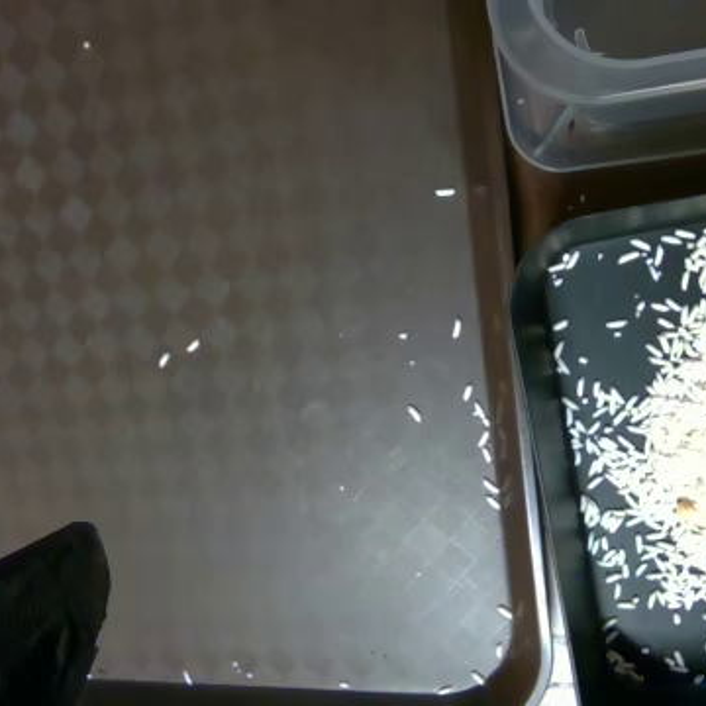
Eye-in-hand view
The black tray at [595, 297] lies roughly 143 mm from the fingertips.
